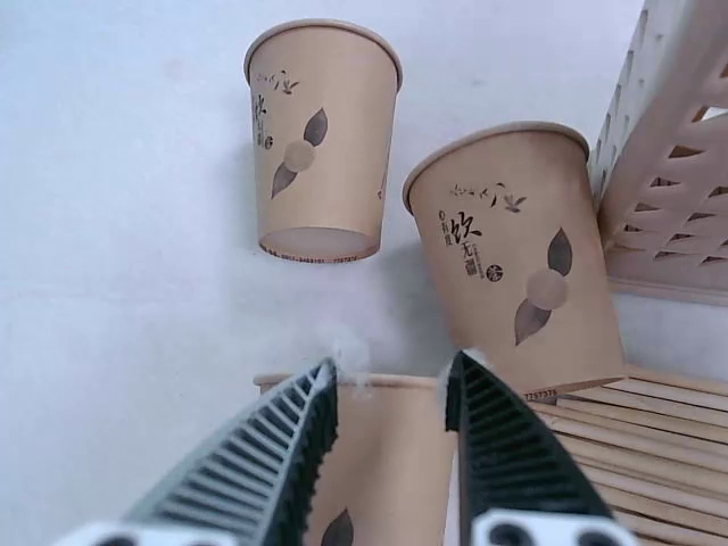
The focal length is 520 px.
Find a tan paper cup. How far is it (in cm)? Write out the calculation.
Position in the image: (324, 79)
Edges: (254, 141), (389, 141)
Span in the image = 389 - 254 = 135 px
Physical span ≈ 5.5 cm
Distance = focal length × physical span / span in the image = 520 × 5.5 / 135 = 21.2 cm
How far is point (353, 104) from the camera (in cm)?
19.8
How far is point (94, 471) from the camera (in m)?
0.244
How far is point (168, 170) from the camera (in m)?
0.280
